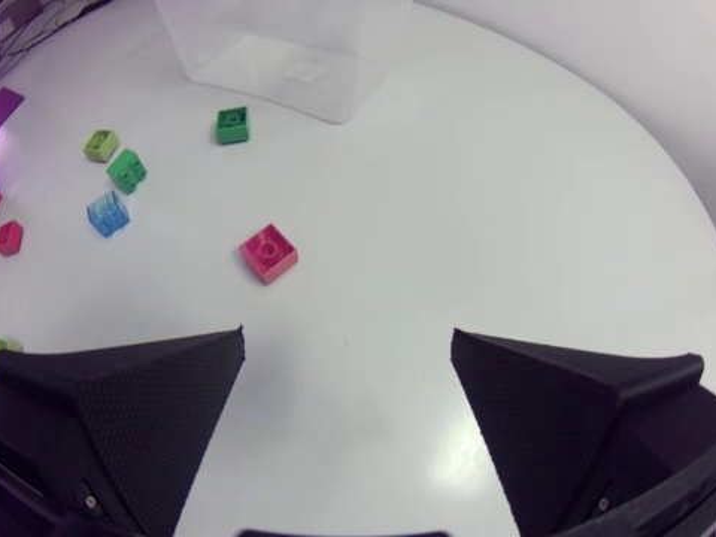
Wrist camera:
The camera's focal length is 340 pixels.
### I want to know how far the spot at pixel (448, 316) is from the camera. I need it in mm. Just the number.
258

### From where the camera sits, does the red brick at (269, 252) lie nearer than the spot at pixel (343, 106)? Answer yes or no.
yes

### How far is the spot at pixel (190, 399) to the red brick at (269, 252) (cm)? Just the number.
19.1

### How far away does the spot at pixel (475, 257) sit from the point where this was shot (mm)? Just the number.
281

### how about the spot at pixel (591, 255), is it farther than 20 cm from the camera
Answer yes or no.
yes

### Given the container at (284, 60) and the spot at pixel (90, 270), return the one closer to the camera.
spot at pixel (90, 270)

